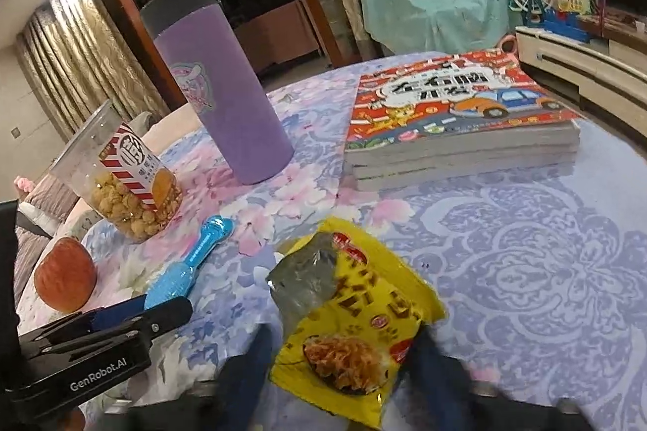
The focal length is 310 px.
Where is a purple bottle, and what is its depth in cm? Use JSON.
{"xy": [186, 24], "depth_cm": 15.7}
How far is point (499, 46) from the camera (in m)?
1.161
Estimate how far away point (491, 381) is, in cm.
9.6
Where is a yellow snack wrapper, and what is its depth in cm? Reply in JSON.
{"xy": [352, 306], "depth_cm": 8.7}
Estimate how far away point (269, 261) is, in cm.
18.7
